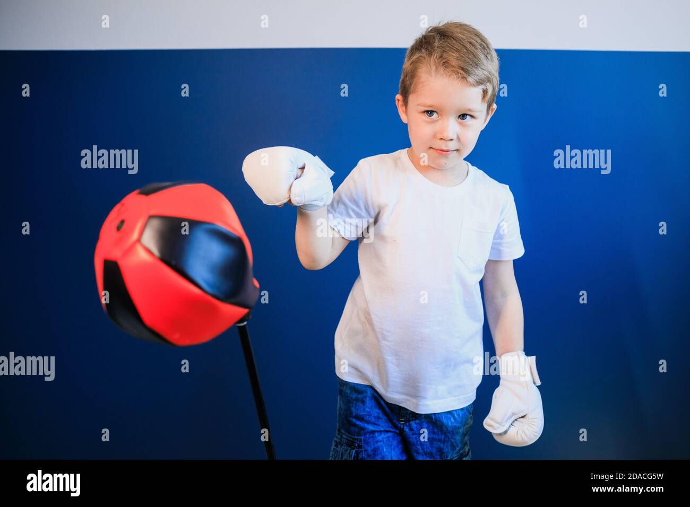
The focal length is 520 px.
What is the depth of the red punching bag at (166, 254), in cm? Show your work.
Endpoints: (93, 264), (252, 264)
Actual size ≈ 19.6 cm
Size in pixels = 252 - 93 = 159 px
Distance = focal length × actual size / size in pixels = 520 × 19.6 / 159 = 64.1 cm
